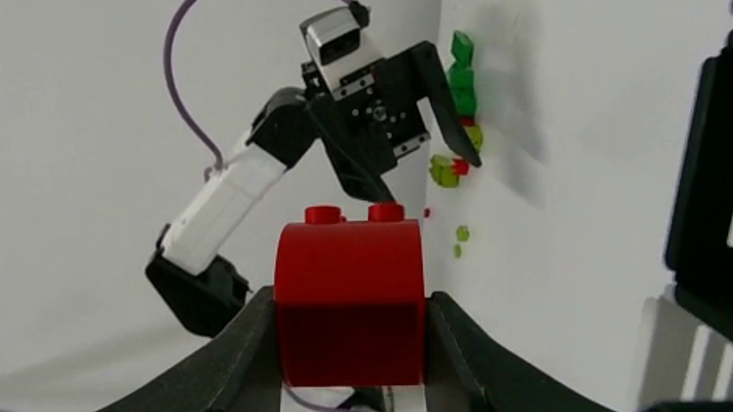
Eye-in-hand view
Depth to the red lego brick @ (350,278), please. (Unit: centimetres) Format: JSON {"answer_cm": 13.1}
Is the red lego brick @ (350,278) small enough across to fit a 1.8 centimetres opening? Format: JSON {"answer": false}
